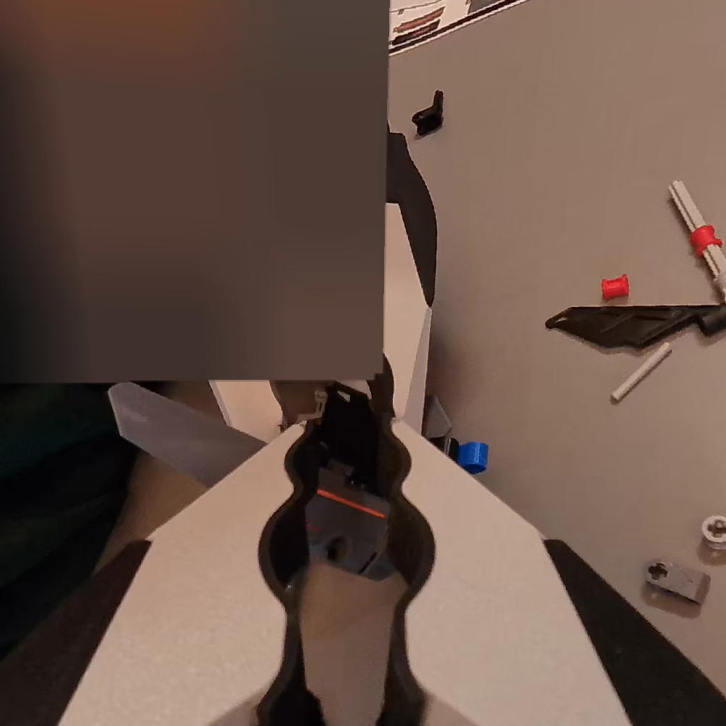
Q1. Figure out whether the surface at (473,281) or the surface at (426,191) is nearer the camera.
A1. The surface at (426,191).

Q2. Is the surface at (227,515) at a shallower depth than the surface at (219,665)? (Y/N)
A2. N.

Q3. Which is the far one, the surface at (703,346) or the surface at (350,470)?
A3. The surface at (703,346).

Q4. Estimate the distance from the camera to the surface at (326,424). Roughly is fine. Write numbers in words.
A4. Sixteen centimetres.

